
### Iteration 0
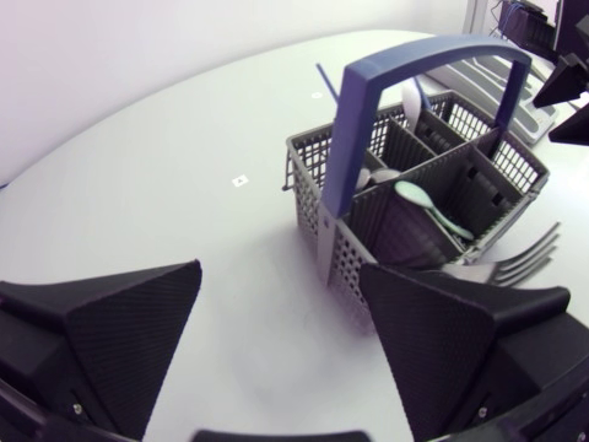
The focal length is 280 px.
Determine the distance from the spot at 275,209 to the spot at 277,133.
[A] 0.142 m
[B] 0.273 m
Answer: [A]

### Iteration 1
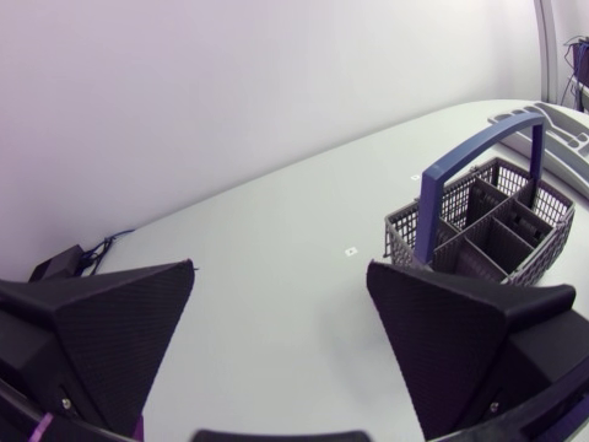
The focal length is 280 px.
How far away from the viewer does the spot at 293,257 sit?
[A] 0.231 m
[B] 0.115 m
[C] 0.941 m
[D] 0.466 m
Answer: [D]
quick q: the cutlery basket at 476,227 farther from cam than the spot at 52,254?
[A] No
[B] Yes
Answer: [A]
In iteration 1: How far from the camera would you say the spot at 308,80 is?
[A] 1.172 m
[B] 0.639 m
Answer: [B]
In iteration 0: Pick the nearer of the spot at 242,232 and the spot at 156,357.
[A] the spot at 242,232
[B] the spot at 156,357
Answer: [B]
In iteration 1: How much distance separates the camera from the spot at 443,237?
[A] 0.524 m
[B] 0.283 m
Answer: [B]
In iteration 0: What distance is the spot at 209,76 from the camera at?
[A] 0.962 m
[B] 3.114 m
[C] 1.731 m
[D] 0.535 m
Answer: [D]
